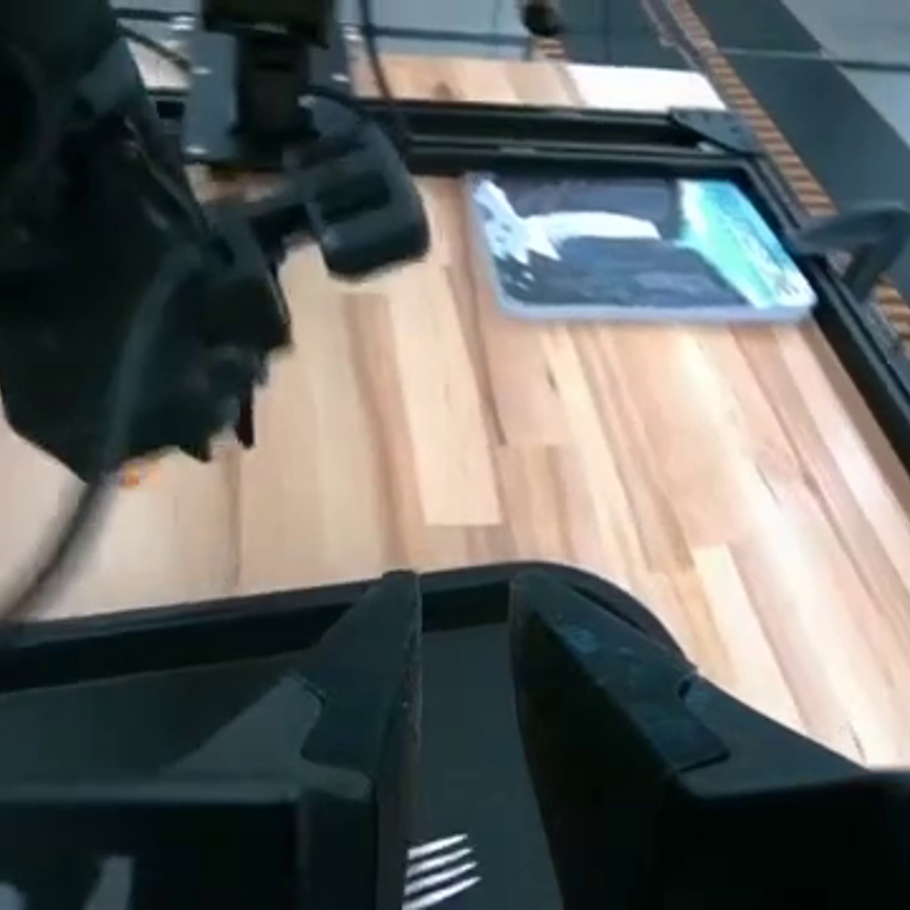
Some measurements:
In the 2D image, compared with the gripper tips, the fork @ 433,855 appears lower.
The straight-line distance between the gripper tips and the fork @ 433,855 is 0.253 meters.
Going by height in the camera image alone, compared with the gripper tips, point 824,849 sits lower.
